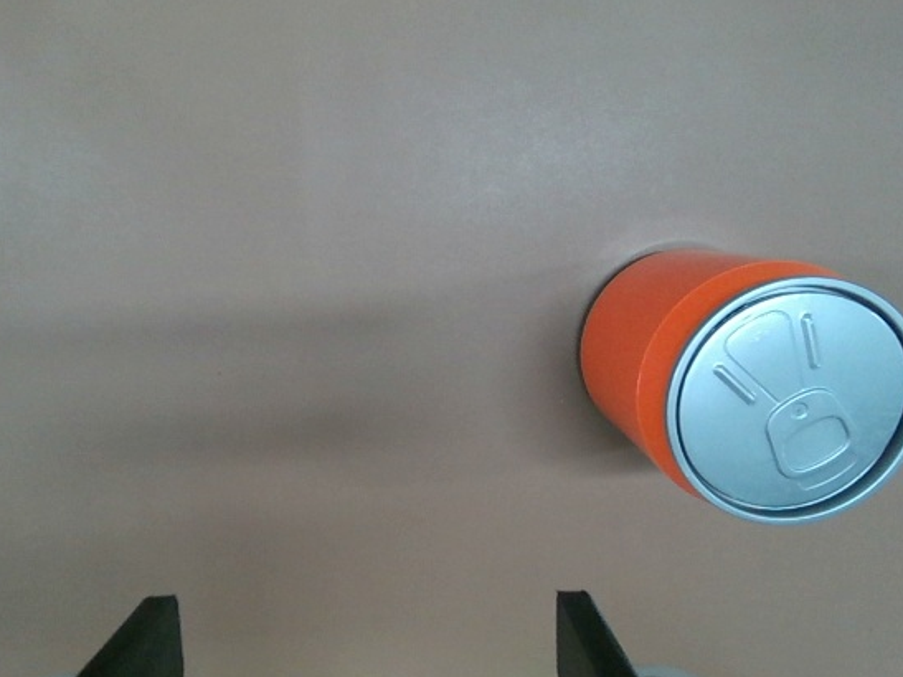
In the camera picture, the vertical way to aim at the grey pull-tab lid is up.
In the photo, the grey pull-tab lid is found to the right of the gripper.
